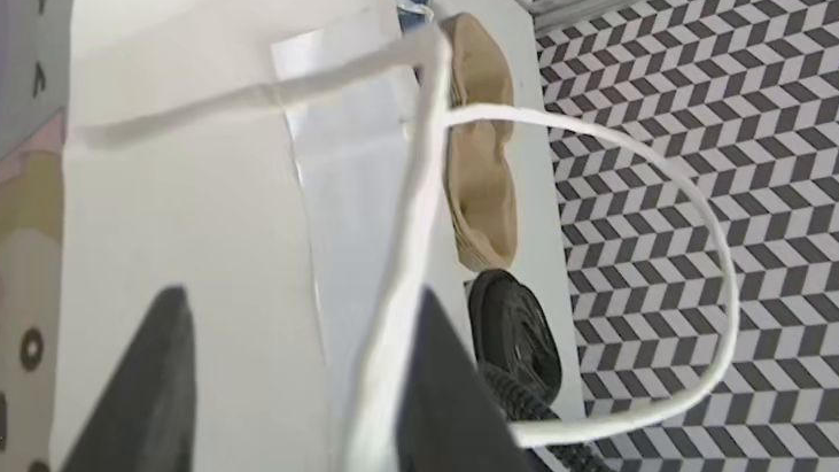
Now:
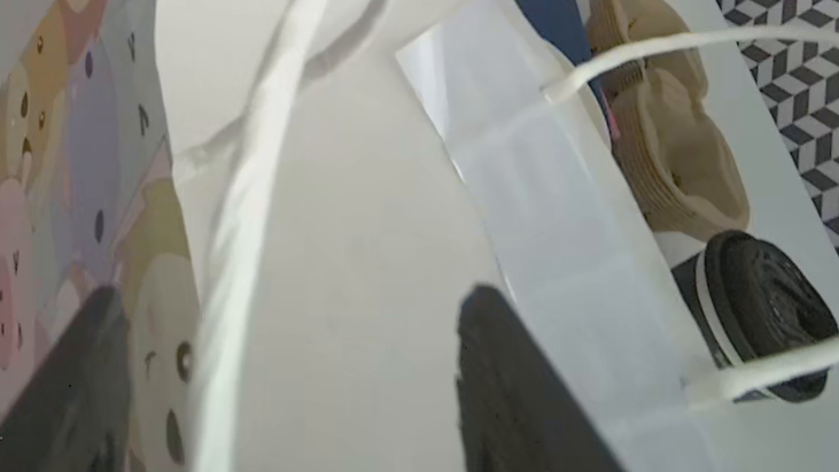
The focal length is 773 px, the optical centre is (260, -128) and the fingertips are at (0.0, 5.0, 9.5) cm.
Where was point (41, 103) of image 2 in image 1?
out of view
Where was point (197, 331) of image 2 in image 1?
[55, 322]
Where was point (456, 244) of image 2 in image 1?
[286, 253]
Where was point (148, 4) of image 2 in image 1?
out of view
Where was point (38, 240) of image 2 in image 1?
out of view
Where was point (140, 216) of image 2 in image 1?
[11, 179]
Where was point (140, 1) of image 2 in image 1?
out of view
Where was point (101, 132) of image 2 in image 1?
out of view
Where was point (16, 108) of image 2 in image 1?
out of view
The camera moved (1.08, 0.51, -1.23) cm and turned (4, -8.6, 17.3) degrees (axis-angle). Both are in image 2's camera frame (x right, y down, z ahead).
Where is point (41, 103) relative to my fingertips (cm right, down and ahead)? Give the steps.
In image 1: out of view, so can't triangulate
Depth: about 21.3 cm
Right of the camera: about -6.1 cm
Down from the camera: about 6.0 cm
Offset = (right, down, depth) - fingertips = (-6.1, 6.0, 21.3) - (0.0, 5.0, 9.5) = (-6.1, 1.0, 11.8) cm
Between the fingers? no
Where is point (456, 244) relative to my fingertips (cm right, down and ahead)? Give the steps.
In image 1: (286, 253)
Lens distortion: small, but non-square pixels can throw off triangulation
Depth: about 25.5 cm
Right of the camera: about 6.3 cm
Down from the camera: about 11.4 cm
Offset = (right, down, depth) - fingertips = (6.3, 11.4, 25.5) - (0.0, 5.0, 9.5) = (6.3, 6.4, 16.0) cm
Between the fingers? no
